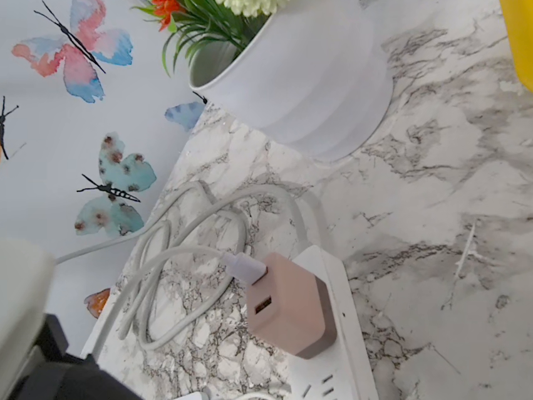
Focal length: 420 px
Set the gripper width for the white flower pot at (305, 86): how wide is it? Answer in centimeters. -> roughly 10.7cm
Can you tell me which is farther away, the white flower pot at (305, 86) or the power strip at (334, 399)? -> The white flower pot is further.
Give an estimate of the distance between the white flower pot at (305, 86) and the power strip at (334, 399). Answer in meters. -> approx 0.181m
